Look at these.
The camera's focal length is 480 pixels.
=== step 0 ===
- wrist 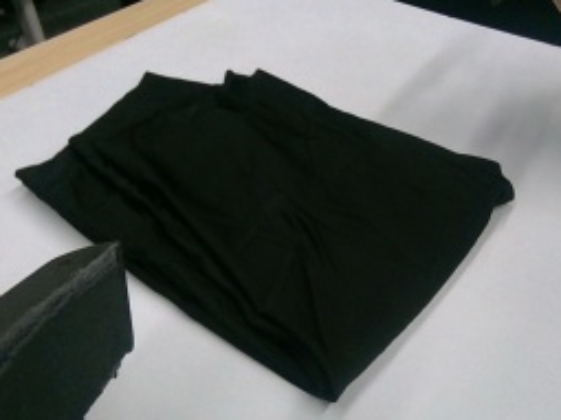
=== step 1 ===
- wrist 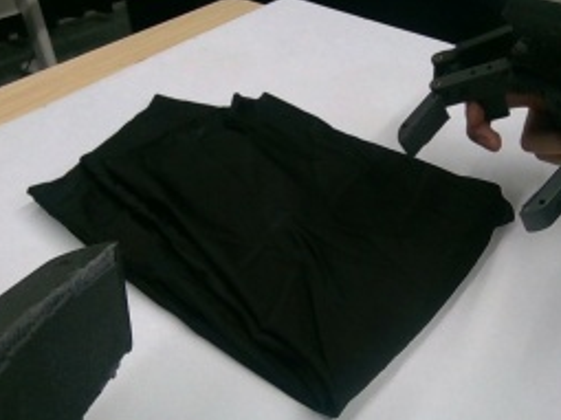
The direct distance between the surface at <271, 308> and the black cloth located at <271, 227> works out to 0.065 m.
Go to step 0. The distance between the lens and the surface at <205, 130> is 0.376 m.
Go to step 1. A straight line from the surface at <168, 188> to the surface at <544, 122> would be 0.262 m long.
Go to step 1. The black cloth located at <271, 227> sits 0.325 m from the camera.
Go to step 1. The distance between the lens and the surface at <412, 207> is 0.346 m.
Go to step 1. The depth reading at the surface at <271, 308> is 0.278 m.
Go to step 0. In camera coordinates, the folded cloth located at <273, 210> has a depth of 0.319 m.
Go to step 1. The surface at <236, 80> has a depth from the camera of 0.509 m.
